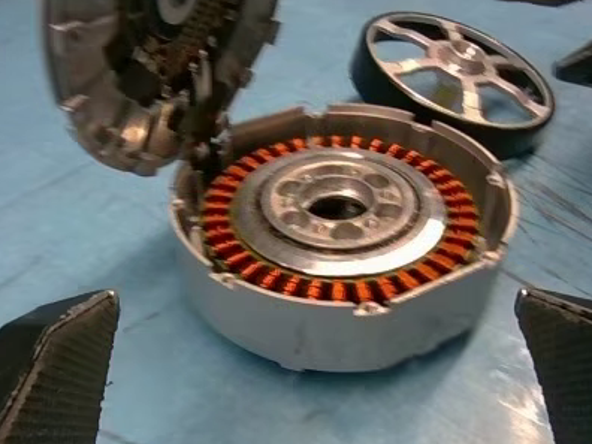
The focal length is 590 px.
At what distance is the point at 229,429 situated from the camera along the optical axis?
0.14 metres

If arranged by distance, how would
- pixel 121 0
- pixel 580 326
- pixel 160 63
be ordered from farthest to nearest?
pixel 160 63, pixel 121 0, pixel 580 326

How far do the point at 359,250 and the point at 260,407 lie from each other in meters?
0.05

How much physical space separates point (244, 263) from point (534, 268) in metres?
0.10

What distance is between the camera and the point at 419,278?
0.480 ft

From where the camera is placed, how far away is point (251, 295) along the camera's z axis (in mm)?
134

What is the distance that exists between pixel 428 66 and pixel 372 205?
95 mm

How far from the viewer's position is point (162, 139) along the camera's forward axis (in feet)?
0.53

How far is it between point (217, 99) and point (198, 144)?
0.01 m

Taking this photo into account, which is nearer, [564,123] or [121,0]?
[121,0]

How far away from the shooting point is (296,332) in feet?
0.45

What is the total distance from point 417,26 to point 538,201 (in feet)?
0.32

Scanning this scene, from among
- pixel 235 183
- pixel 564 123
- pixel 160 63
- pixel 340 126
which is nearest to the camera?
pixel 160 63

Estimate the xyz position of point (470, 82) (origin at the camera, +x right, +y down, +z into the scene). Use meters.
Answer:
(0.066, -0.053, 0.230)

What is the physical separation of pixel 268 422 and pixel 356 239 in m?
0.05

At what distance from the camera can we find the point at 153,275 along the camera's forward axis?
0.598ft

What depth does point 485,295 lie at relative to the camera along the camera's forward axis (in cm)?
15.3

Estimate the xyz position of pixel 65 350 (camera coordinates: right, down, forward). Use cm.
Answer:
(-3.1, 1.7, 7.7)

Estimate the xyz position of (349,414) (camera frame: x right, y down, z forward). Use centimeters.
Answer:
(1.3, 4.8, 14.3)

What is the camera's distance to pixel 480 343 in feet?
0.54

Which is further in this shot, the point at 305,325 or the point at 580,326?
the point at 305,325

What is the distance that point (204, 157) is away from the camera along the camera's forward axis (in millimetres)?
177
